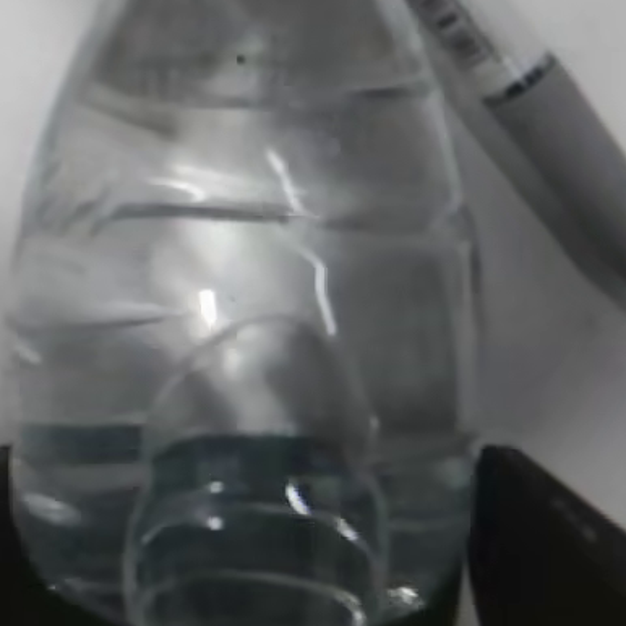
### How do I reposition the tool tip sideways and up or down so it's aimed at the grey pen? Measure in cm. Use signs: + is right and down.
(4.2, -5.6)

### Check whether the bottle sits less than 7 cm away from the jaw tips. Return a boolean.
true

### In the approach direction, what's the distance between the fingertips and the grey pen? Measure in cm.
1.9

